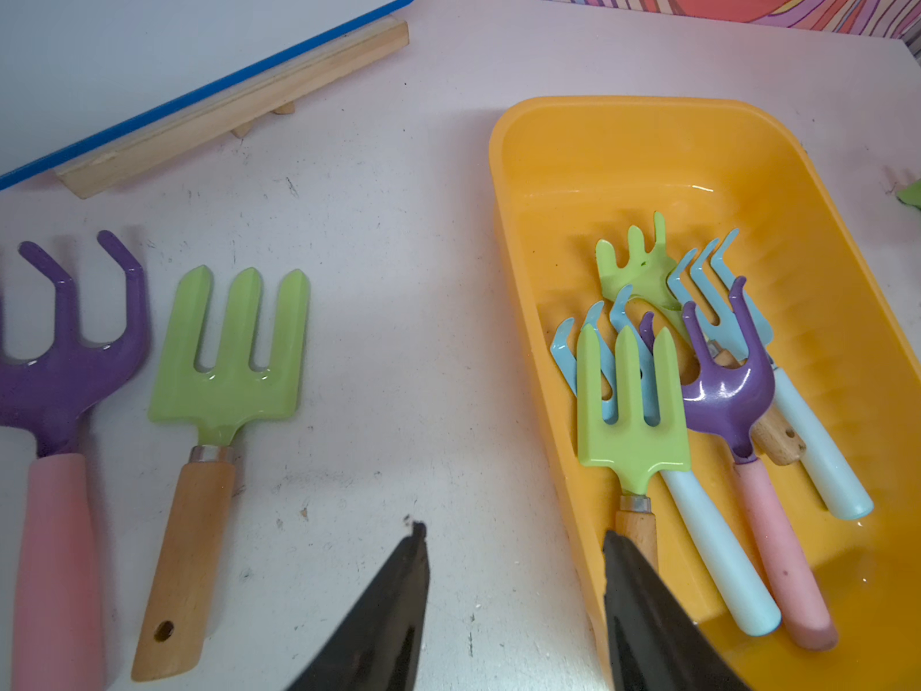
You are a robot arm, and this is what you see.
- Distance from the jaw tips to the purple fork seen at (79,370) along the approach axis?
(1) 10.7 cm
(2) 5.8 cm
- 1
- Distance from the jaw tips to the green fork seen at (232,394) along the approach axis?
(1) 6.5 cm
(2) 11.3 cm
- 2
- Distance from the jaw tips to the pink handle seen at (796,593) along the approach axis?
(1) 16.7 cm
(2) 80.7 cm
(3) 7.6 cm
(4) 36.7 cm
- 3
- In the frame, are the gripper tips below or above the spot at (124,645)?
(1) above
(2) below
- 1
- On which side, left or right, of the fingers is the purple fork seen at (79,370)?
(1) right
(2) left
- 2
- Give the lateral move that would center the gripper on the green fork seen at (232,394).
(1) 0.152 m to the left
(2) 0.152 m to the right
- 1
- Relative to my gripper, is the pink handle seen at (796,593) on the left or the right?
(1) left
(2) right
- 2
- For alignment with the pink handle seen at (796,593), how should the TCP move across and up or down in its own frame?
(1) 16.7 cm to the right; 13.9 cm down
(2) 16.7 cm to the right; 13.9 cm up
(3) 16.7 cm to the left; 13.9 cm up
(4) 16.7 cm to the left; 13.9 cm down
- 1
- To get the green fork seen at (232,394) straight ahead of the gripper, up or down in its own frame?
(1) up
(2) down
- 2
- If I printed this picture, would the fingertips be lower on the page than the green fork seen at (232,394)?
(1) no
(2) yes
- 2
